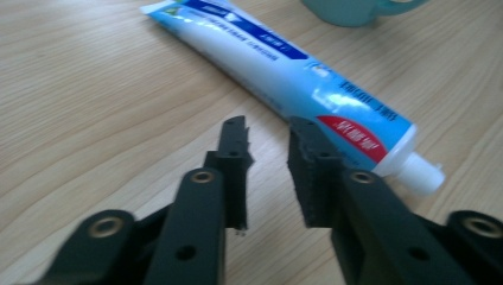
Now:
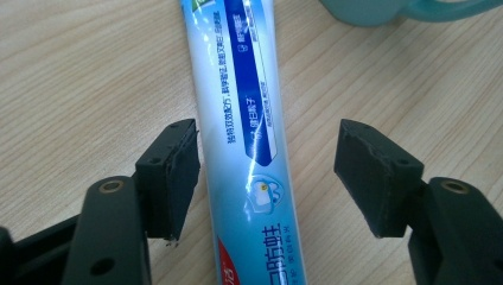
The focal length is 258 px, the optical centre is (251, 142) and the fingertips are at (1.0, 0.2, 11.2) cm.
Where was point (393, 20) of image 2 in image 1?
[370, 23]
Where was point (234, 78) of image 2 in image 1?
[245, 32]
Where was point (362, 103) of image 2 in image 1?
[346, 76]
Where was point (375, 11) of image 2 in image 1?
[353, 11]
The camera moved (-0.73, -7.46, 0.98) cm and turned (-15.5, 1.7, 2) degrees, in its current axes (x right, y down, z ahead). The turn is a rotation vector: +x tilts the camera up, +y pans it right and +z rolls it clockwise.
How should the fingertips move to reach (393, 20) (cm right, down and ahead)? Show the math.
Match in image 1: (370, 23)
Lens distortion: small
With the camera's turn undone = (370, 23) rotated by (15.5, -1.7, -2) degrees = (376, -79)
Parallax in y = -79 - 20 = -99 px
Pixels from centre = -79 - 142 = -221 px
Depth = (focal length · move down - pixels from centre · move ahead) / parallax = (258 · (-7.46) - (-221) · 0.98) / (-99) = (-1924.68 - (-216.58)) / (-99) = -1708.1 / (-99) = 17.3 cm
Right of the camera = (x - centre x) · depth / focal length = (393 - 251) · 17.3 / 258 = 9.5 cm
Down from the camera = (y - centre y) · depth / focal length = (20 - 142) · 17.3 / 258 = -8.2 cm
Offset = (right, down, depth) - fingertips = (9.5, -8.2, 17.3) - (1.0, 0.2, 11.2) = (8.5, -8.4, 6.1) cm
Would the fingertips close on that exact spot? no
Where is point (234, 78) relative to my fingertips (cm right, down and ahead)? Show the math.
Match in image 1: (245, 32)
Lens distortion: small
With the camera's turn undone = (245, 32) rotated by (15.5, -1.7, -2) degrees = (230, -64)
Parallax in y = -64 - 78 = -142 px
Pixels from centre = -64 - 142 = -206 px
Depth = (focal length · move down - pixels from centre · move ahead) / parallax = (258 · (-7.46) - (-206) · 0.98) / (-142) = (-1924.68 - (-201.88)) / (-142) = -1722.8 / (-142) = 12.1 cm
Right of the camera = (x - centre x) · depth / focal length = (234 - 251) · 12.1 / 258 = -0.8 cm
Down from the camera = (y - centre y) · depth / focal length = (78 - 142) · 12.1 / 258 = -3.0 cm
Offset = (right, down, depth) - fingertips = (-0.8, -3.0, 12.1) - (1.0, 0.2, 11.2) = (-1.8, -3.2, 0.9) cm
Would the fingertips close on that exact spot? no
